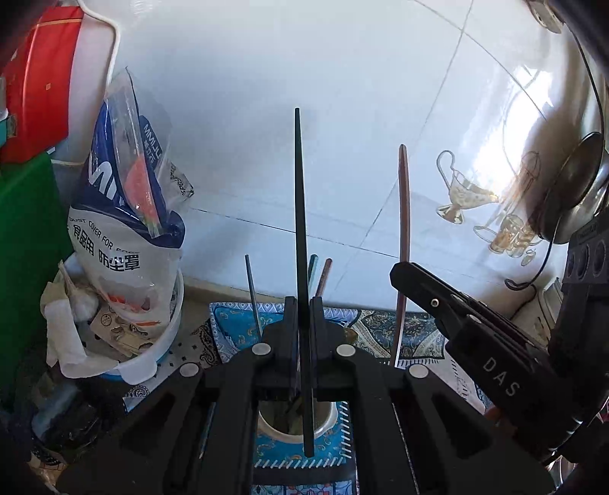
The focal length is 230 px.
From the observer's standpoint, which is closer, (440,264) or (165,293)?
(165,293)

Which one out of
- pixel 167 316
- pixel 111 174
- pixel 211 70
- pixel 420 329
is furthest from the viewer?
pixel 420 329

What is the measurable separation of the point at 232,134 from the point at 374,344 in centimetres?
39.6

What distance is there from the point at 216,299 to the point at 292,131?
0.265 meters

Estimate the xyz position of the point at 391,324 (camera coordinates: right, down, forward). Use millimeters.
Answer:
(155, 141, 382)

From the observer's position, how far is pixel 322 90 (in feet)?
0.571

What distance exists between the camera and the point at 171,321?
0.701ft

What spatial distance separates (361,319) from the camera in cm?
36.7

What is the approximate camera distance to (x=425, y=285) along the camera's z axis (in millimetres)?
121

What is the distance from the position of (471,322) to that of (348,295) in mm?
282

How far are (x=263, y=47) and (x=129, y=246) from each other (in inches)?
7.85

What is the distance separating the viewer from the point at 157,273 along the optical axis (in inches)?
7.01

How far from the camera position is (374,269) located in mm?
319

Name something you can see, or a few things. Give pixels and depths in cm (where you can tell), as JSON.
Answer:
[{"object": "patterned cloth", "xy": [236, 323], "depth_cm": 34.2}, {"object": "white cup", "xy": [326, 419], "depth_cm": 19.2}, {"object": "tiled wall", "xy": [342, 95], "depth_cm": 17.7}, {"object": "black chopstick", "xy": [300, 228]}, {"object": "brown chopstick", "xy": [402, 228]}]

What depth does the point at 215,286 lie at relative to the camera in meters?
0.335

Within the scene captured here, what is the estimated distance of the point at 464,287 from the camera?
1.179 feet

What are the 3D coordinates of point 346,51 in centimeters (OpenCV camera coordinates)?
(3.6, -16.8, 14.8)

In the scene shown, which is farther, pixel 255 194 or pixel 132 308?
pixel 255 194
